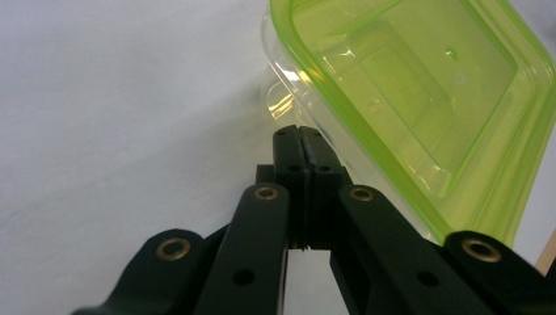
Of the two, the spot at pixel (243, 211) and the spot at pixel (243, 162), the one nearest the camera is the spot at pixel (243, 211).
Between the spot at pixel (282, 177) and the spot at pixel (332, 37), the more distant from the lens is the spot at pixel (332, 37).
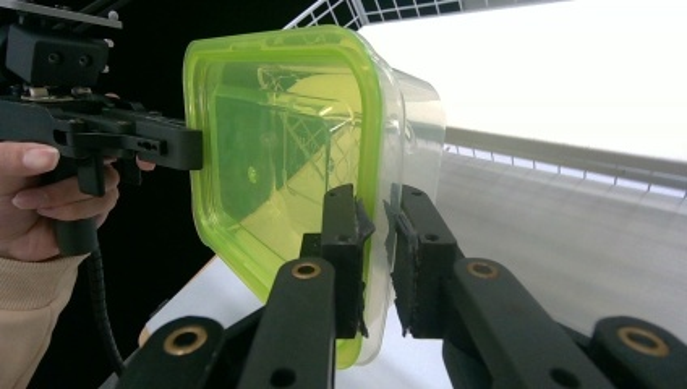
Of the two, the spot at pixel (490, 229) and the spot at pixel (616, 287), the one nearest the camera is the spot at pixel (616, 287).
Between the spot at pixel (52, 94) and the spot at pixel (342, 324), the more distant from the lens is the spot at pixel (52, 94).
